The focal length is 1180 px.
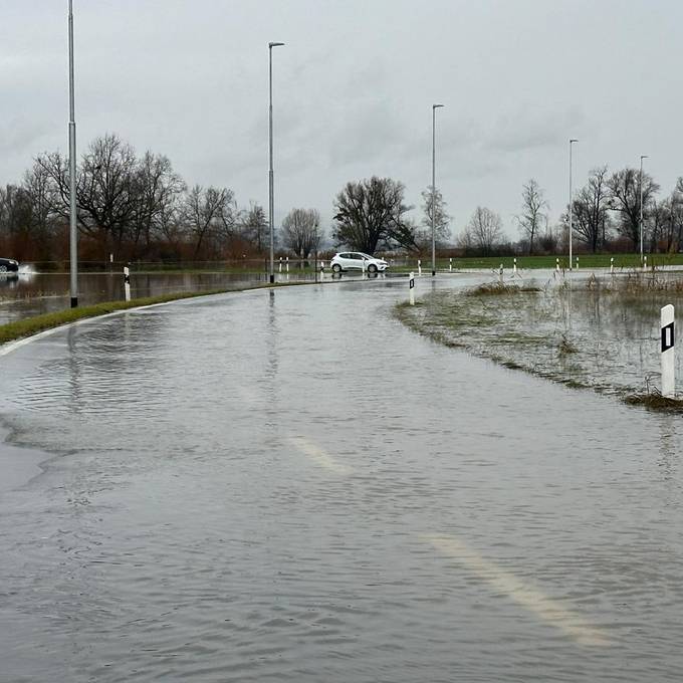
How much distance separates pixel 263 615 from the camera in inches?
208

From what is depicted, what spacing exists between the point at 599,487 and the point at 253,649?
3.98 metres

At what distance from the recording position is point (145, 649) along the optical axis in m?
4.82

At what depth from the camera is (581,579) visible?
5.85m

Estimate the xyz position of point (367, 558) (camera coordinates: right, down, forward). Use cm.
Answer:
(14, 115, 625)

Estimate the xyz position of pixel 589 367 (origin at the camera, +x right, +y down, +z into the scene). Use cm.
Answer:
(353, 36, 1686)

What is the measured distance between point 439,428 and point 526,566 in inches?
196

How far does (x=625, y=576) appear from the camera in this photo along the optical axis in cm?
590

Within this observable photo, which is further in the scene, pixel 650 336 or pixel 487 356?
pixel 650 336

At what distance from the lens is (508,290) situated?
4584 centimetres

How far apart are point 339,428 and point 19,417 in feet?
10.9

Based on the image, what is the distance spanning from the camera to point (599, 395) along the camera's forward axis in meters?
13.5

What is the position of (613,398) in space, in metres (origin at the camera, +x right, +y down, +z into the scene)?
(3.04, 0.63, 13.24)

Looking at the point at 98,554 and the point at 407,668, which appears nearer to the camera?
the point at 407,668

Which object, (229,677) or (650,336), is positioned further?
(650,336)

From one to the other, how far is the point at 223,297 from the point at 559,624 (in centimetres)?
3763

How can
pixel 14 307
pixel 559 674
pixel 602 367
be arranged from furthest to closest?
1. pixel 14 307
2. pixel 602 367
3. pixel 559 674

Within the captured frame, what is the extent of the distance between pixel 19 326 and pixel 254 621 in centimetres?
2081

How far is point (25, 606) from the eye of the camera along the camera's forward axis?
17.7 feet

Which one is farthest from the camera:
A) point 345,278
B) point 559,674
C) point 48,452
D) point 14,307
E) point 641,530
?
point 345,278

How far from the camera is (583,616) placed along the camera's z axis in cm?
527

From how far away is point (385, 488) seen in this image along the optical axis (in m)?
8.16

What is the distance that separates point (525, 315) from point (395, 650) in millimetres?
26746
